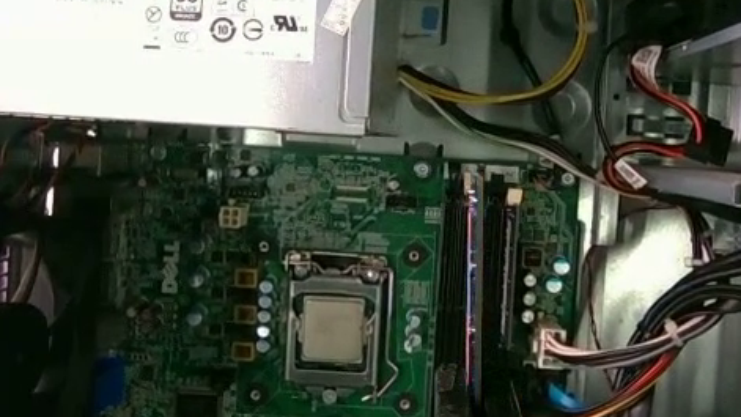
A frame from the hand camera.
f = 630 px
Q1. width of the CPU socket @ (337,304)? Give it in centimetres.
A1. 5 centimetres

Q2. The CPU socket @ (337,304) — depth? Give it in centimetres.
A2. 31 centimetres

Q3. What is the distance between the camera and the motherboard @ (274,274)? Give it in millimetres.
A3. 310 millimetres

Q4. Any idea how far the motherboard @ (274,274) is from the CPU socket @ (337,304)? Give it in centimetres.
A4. 4 centimetres

